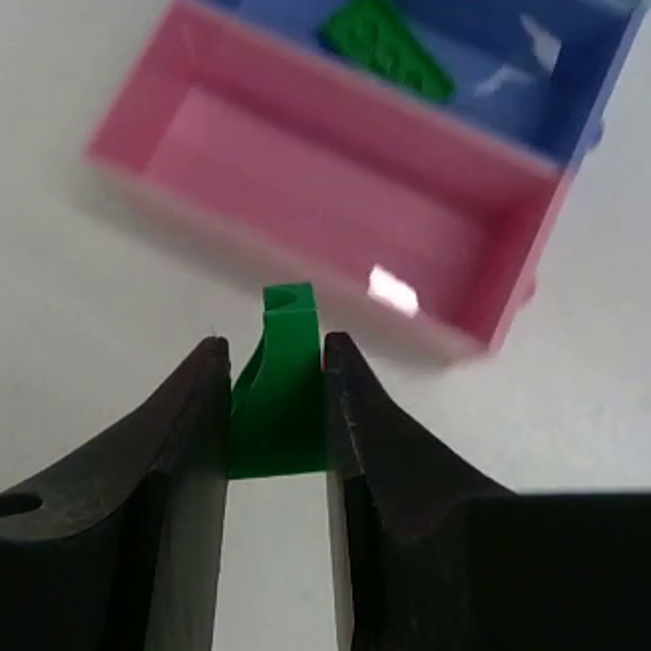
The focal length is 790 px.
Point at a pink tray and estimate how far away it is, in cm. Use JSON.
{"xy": [385, 202], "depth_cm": 35.6}
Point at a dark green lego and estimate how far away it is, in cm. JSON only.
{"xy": [367, 32], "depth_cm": 36.2}
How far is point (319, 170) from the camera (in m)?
0.359
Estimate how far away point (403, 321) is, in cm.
29.5
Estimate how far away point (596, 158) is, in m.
0.366
